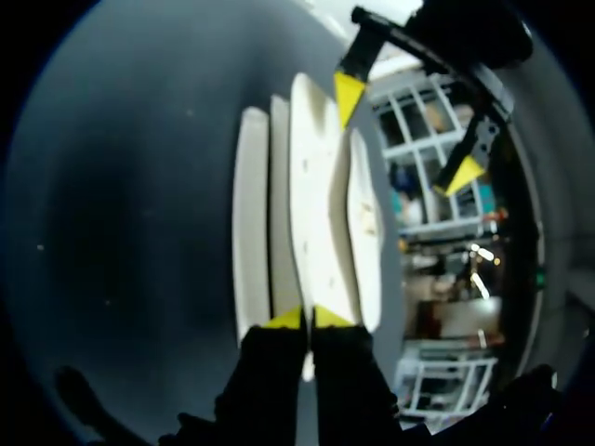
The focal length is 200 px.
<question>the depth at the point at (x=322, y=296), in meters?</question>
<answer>Estimated at 0.120 m.</answer>
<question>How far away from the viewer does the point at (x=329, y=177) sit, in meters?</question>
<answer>Around 0.134 m.</answer>
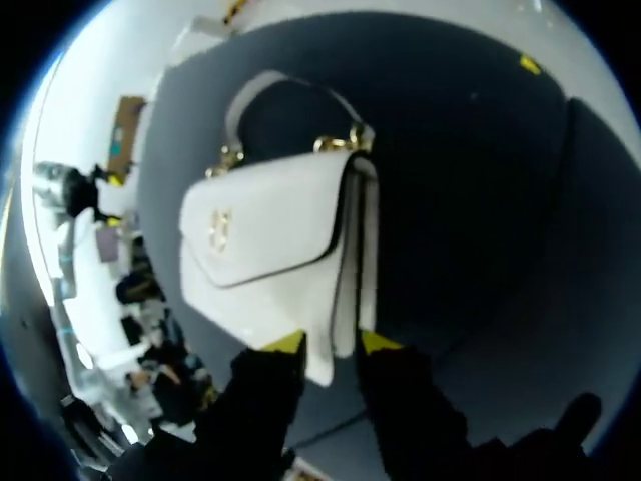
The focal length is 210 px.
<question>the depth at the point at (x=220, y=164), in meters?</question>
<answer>Estimated at 0.226 m.</answer>
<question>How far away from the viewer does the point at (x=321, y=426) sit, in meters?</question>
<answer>Around 0.211 m.</answer>
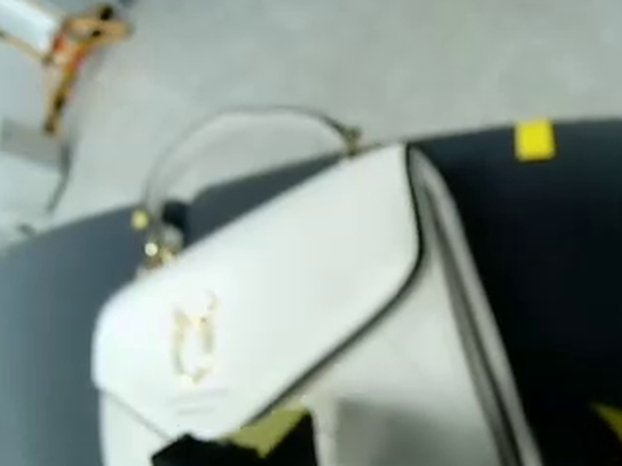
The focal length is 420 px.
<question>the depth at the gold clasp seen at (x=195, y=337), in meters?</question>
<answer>Estimated at 0.151 m.</answer>
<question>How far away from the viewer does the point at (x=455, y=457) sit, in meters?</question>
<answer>Around 0.087 m.</answer>
